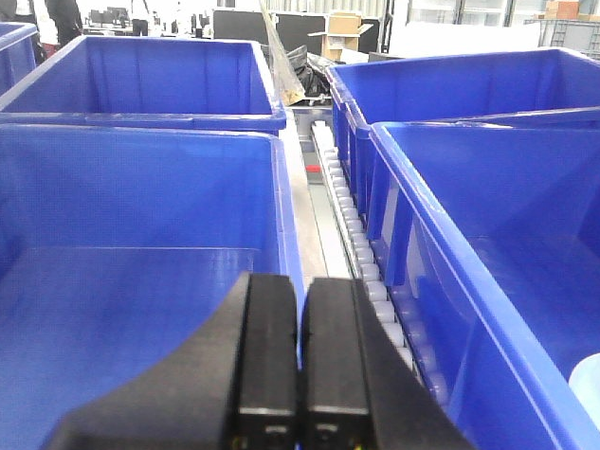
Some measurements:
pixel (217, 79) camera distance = 94.4 centimeters
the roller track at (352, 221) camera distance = 71.9 centimeters
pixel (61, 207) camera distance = 53.7 centimeters
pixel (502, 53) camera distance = 90.9 centimeters
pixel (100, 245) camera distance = 57.0 centimeters
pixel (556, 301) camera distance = 57.2 centimeters
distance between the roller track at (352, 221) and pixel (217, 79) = 44.5 centimeters
